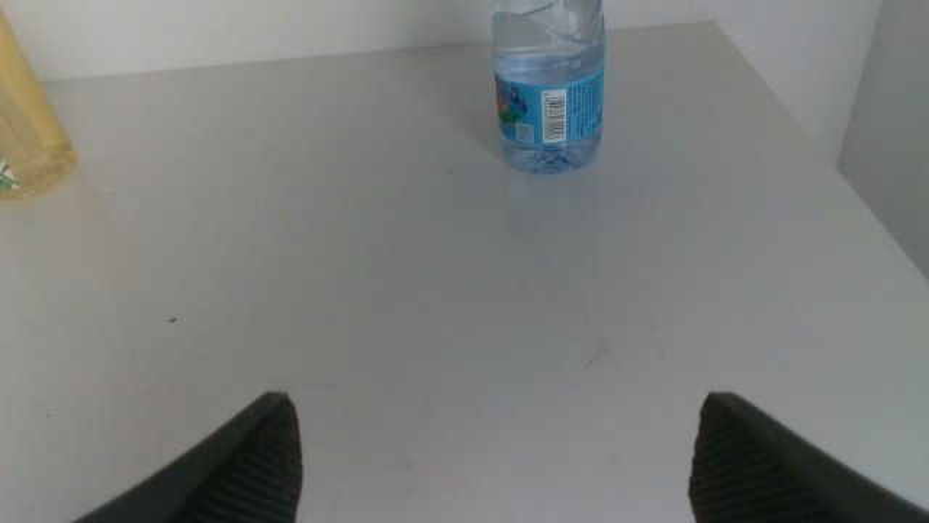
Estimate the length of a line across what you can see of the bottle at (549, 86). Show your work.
Physical size ≈ 6.1 cm
Endpoints: (497, 86), (603, 86)
Apparent size = 603 - 497 = 106 px
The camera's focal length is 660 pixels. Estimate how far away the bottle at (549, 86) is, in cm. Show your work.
Depth = focal length * physical size / apparent size = 660 * 6.1 / 106 = 38.0 cm
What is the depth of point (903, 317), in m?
0.295
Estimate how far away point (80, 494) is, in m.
0.268
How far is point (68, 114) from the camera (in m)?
0.562
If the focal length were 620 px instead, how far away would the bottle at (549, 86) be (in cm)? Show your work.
Depth = focal length * physical size / apparent size = 620 * 6.1 / 106 = 35.7 cm
